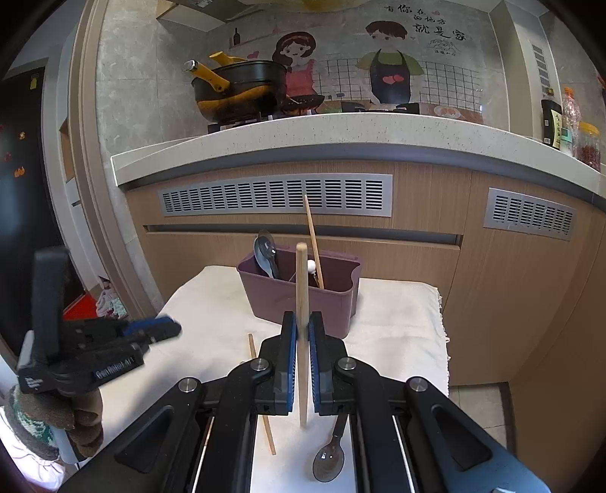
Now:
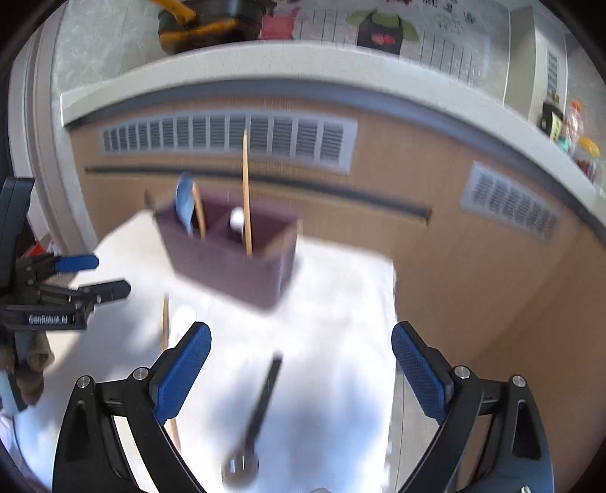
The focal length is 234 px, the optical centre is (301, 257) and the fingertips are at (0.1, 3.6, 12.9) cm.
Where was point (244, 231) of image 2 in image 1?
[316, 272]
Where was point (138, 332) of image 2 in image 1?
[228, 364]
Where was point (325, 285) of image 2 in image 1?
[384, 311]
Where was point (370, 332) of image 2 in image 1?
[425, 344]
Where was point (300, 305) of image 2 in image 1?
[366, 329]
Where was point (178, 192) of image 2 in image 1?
[256, 244]
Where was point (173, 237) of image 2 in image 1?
[253, 283]
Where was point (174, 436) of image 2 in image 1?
[269, 438]
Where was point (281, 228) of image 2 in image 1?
[349, 266]
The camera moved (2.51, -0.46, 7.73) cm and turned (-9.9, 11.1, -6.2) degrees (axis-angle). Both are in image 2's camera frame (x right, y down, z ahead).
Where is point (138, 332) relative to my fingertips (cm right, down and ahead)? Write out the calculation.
In image 1: (228, 364)
Lens distortion: too large to triangulate
Depth by eye ~ 23.7 cm
Right of the camera ~ -21.2 cm
Down from the camera ~ 9.7 cm
Offset = (right, down, depth) - fingertips = (-21.2, 9.7, 23.7) - (0.1, 3.6, 12.9) = (-21.3, 6.1, 10.8) cm
Between the fingers? no
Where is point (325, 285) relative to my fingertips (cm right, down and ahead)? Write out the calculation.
In image 1: (384, 311)
Lens distortion: too large to triangulate
Depth by eye ~ 33.6 cm
Right of the camera = (x - centre x) * depth / focal length = (325 - 301) * 33.6 / 234 = 3.4 cm
Down from the camera = (y - centre y) * depth / focal length = (285 - 257) * 33.6 / 234 = 4.0 cm
Offset = (right, down, depth) - fingertips = (3.4, 4.0, 33.6) - (0.1, 3.6, 12.9) = (3.3, 0.4, 20.7) cm
Between the fingers? no
